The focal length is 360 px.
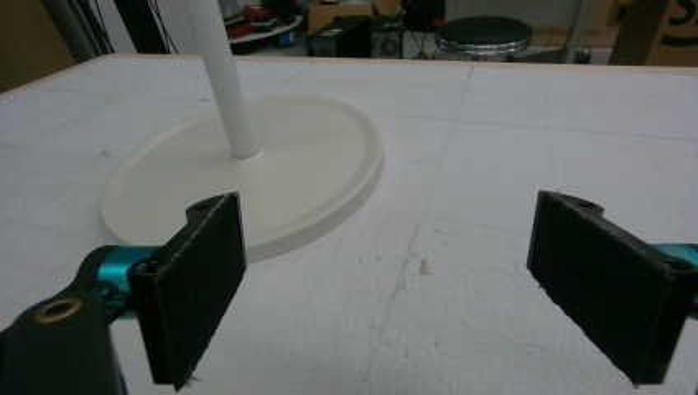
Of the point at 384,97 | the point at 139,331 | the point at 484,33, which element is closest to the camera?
the point at 139,331

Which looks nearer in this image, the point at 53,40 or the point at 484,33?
the point at 484,33

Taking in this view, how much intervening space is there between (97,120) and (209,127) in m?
0.168

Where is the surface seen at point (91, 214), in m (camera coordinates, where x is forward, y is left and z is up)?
(0.251, 0.182, -0.013)

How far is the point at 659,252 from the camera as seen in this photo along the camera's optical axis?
2.64 inches

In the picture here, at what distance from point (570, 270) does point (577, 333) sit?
0.280 feet

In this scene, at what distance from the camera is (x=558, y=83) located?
33.9 centimetres

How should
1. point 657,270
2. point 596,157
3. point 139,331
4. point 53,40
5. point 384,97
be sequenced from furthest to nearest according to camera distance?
1. point 53,40
2. point 384,97
3. point 596,157
4. point 139,331
5. point 657,270

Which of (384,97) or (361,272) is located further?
(384,97)

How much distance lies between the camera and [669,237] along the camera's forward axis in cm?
18.3

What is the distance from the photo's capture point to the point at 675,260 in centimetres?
6.3

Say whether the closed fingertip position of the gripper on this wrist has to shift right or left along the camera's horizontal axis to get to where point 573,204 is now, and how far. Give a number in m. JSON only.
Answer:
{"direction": "right", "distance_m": 0.047}

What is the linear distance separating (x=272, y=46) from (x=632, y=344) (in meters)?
2.845

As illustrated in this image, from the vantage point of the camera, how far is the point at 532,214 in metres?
0.206

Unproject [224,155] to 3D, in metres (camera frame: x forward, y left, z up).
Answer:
(0.276, 0.095, 0.032)

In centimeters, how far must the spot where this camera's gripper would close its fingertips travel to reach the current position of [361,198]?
11.5

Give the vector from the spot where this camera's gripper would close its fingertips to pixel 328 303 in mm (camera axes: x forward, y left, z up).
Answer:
(61, 19, -45)

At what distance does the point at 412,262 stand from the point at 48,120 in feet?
1.472

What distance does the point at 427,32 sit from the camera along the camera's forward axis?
6.912ft

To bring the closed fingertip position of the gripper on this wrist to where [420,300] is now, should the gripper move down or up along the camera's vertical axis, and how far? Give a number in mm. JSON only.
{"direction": "down", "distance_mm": 43}

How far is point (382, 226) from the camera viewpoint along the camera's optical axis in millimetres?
211

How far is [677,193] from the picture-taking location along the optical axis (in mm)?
207

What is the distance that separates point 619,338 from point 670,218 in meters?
0.172

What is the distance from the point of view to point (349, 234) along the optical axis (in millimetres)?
209

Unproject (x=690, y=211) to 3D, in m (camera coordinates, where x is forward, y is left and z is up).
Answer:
(0.196, -0.188, -0.008)

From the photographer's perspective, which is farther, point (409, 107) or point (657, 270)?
point (409, 107)

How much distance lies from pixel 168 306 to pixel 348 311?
0.377 feet
